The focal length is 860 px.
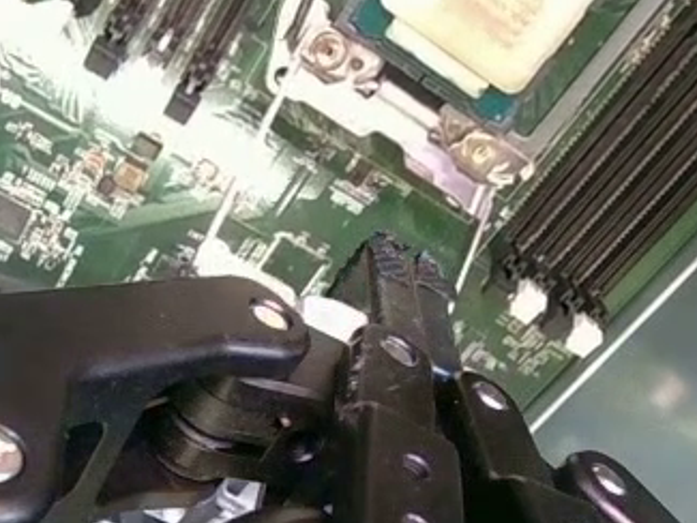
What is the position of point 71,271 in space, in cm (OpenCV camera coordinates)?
(-7.9, 0.3, 24.1)

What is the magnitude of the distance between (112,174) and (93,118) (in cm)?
1.5

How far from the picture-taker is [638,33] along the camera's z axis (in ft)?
0.699

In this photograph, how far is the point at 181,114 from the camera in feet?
0.725

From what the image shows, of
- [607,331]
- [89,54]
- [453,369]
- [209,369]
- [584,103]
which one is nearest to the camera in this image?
[209,369]

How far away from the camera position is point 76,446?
9.2cm

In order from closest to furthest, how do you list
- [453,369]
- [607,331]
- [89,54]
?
[453,369] → [89,54] → [607,331]

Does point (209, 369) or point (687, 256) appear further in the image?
point (687, 256)

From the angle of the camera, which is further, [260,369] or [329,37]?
[329,37]

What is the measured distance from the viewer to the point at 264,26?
0.211 meters

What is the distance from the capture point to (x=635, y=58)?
0.217 metres

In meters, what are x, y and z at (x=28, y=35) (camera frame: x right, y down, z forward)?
(-0.078, -0.055, 0.210)

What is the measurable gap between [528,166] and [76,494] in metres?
0.163

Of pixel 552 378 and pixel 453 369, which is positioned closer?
pixel 453 369

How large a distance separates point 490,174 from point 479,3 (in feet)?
0.142

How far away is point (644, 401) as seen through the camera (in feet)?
0.743

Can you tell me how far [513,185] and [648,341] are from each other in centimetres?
5.9

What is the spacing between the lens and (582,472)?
119 millimetres

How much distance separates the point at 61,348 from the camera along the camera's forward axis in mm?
85

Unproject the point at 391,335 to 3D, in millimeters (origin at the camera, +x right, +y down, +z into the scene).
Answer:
(7, 11, 131)

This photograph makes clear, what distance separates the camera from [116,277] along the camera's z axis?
0.795 feet

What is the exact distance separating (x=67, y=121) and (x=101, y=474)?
146mm
